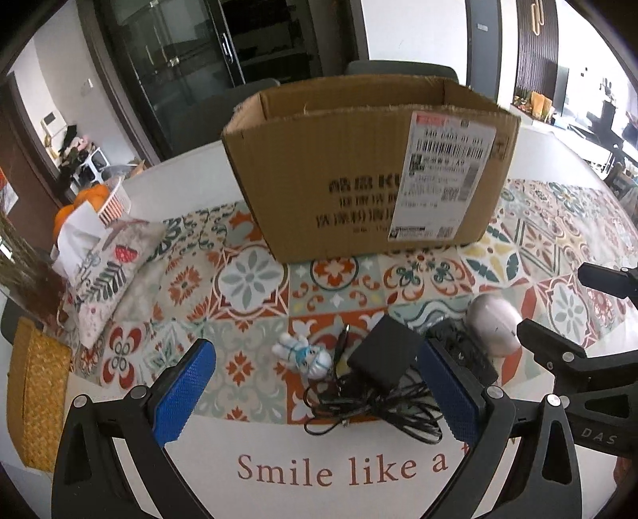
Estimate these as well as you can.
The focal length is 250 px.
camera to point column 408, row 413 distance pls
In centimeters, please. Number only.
15.2
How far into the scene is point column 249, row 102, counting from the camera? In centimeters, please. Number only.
20.1
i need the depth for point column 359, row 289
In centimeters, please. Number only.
23.3
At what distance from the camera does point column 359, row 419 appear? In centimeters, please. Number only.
16.7
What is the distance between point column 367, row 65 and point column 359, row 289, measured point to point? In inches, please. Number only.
27.8
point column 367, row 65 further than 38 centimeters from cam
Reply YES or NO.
YES
